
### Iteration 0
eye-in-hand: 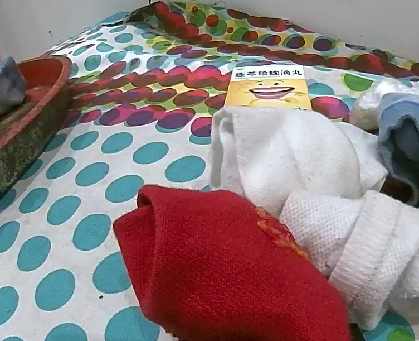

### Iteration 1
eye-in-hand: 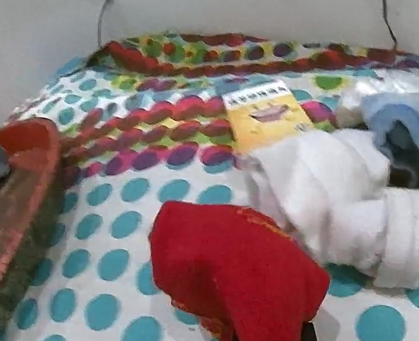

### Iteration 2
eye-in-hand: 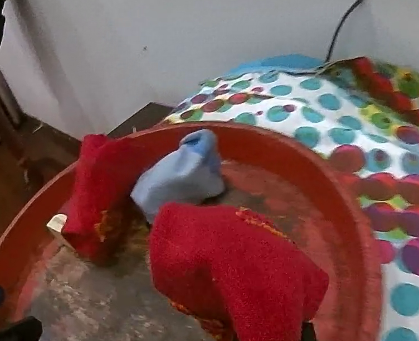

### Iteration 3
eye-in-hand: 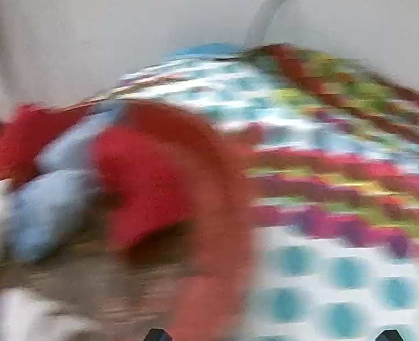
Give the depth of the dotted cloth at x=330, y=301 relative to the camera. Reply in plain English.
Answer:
The camera sees the dotted cloth at x=330, y=301 at a depth of 180 mm.
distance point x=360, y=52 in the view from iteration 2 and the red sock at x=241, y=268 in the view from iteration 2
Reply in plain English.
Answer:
The segment joining point x=360, y=52 in the view from iteration 2 and the red sock at x=241, y=268 in the view from iteration 2 has a length of 372 mm.
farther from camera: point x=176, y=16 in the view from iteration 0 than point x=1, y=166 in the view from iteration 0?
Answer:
yes
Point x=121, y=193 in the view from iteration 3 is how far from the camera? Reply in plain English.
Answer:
In camera coordinates, point x=121, y=193 in the view from iteration 3 has a depth of 231 mm.
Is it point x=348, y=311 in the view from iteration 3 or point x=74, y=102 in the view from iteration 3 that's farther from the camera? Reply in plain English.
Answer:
Measured from the camera, the farther of point x=348, y=311 in the view from iteration 3 and point x=74, y=102 in the view from iteration 3 is point x=74, y=102 in the view from iteration 3.
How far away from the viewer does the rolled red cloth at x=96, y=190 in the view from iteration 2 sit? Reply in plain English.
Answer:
In camera coordinates, the rolled red cloth at x=96, y=190 in the view from iteration 2 has a depth of 259 mm.
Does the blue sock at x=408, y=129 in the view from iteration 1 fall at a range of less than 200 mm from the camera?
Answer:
yes
